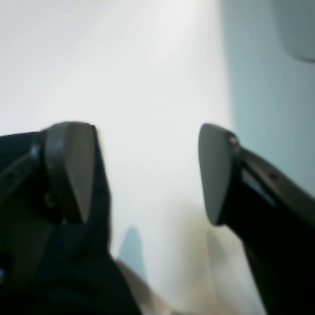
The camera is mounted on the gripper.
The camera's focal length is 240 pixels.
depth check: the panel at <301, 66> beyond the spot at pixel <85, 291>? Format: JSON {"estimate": true}
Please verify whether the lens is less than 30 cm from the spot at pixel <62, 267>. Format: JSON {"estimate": true}
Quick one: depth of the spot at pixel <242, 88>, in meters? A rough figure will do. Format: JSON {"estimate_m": 0.24}
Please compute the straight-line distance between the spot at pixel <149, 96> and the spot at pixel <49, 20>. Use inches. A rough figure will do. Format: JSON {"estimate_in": 5}
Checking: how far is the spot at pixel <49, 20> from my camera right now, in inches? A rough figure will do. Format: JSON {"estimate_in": 9}
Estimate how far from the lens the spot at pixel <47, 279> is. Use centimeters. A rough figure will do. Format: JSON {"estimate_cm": 15}
